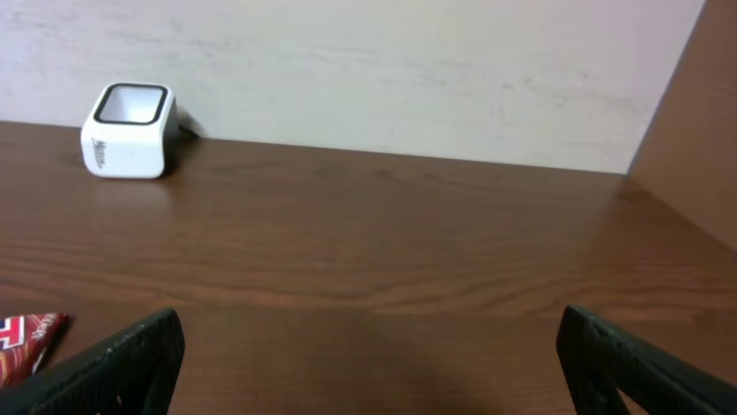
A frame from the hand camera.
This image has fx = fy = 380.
- The white barcode scanner @ (131, 125) must be brought in line with the gripper. Does it move left or right in the image?
= right
- To get to the white barcode scanner @ (131, 125), which way along the depth axis does the red packet @ (29, 332) move, closer to the camera or farther from it?
= farther
- Is the red packet @ (29, 332) right of the claw?
= No
